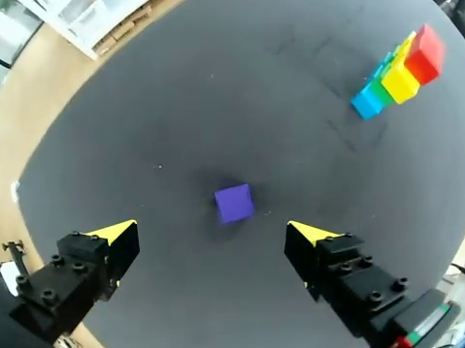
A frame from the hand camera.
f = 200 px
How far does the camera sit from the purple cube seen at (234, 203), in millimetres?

178 mm or so.

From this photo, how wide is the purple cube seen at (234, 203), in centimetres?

3.2 cm

